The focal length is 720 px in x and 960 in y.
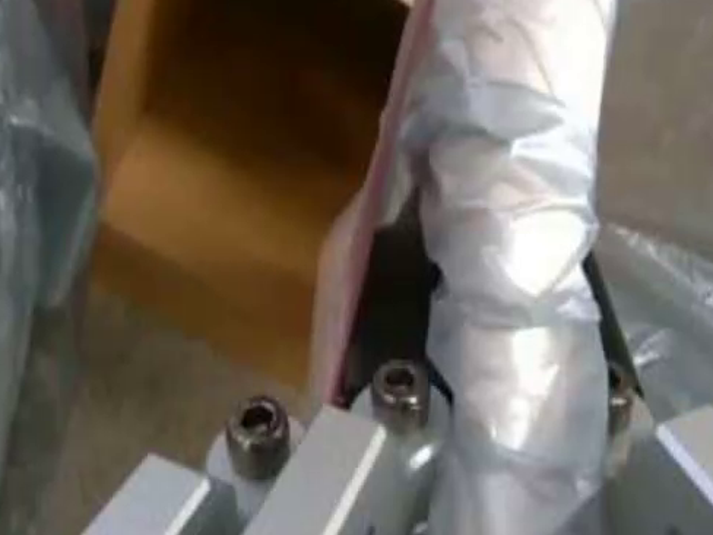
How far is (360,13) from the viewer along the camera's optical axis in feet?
1.981

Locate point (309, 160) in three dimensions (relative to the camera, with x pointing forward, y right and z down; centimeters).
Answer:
(51.0, -3.4, -5.7)

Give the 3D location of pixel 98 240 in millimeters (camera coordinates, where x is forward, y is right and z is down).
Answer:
(428, -151, -12)

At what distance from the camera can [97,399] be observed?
44.6 centimetres

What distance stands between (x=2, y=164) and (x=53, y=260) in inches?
2.11

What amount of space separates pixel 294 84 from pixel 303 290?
5.23 inches

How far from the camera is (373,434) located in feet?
0.292

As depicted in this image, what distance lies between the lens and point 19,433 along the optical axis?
1.273 feet

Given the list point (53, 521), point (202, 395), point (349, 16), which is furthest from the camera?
point (349, 16)

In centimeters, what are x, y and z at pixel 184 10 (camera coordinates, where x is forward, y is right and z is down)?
(48.3, -11.6, -13.0)

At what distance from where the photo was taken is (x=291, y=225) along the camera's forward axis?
479 mm

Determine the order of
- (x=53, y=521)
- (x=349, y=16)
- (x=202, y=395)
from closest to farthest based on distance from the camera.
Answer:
(x=53, y=521) < (x=202, y=395) < (x=349, y=16)

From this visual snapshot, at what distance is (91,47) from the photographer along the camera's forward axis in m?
0.447

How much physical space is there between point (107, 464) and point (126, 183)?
0.125 meters

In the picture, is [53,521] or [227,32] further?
[227,32]

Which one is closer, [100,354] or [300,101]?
[100,354]

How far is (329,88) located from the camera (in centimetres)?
54.9

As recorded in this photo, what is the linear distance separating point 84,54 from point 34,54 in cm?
4.8

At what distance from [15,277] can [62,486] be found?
11.4 cm

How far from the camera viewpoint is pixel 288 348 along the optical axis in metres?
0.465

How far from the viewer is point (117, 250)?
1.417 ft
